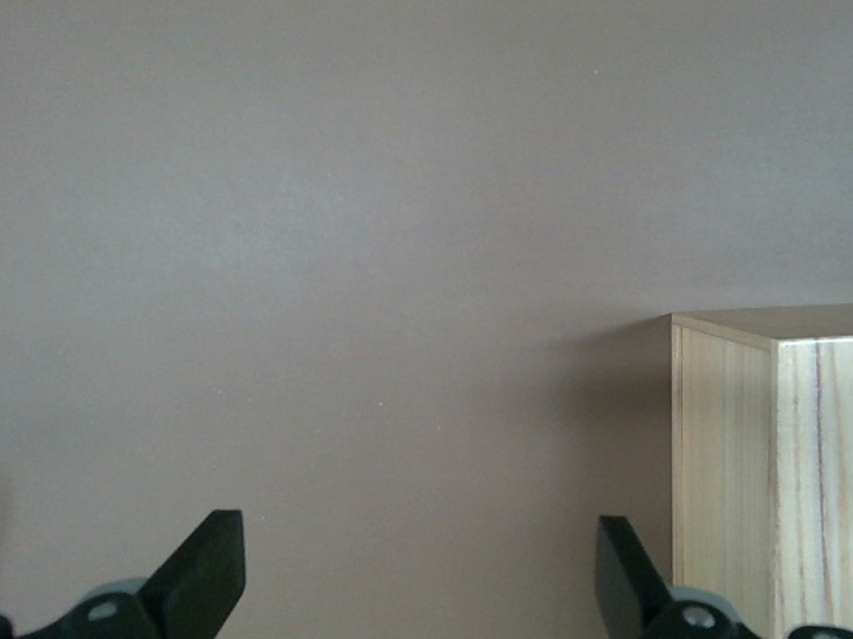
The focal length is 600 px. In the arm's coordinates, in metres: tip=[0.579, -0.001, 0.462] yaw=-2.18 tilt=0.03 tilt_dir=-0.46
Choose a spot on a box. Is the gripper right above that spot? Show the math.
Box: pixel (810, 458)
Spot straight below the gripper: (451, 355)
Offset right in the picture ~ 0.257 m
Offset up in the picture ~ -0.054 m
Picture right, in the arm's axes = (cos(yaw), sin(yaw)) = (cos(-2.18), sin(-2.18)) = (-0.572, -0.820)
Picture up, in the arm's axes = (-sin(yaw), cos(yaw)) = (0.820, -0.572)
Move = offset right * picture right + offset up * picture up = 0.257 * (-0.572, -0.820) + (-0.054) * (0.820, -0.572) = (-0.191, -0.180) m
Target = tip + move = (0.579, -0.001) + (-0.191, -0.180) = (0.388, -0.181) m
Length of the move = sqrt((-0.191)**2 + (-0.180)**2) = 0.262 m
Lined up (within 0.02 m)? 0.262 >= 0.02, so no
